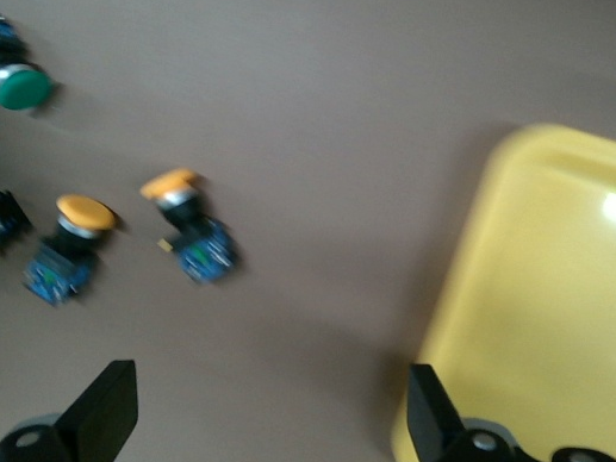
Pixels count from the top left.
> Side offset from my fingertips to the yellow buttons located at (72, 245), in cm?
Approximately 16.0 centimetres left.
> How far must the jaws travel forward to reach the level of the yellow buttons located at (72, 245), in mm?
About 177 millimetres, forward only.
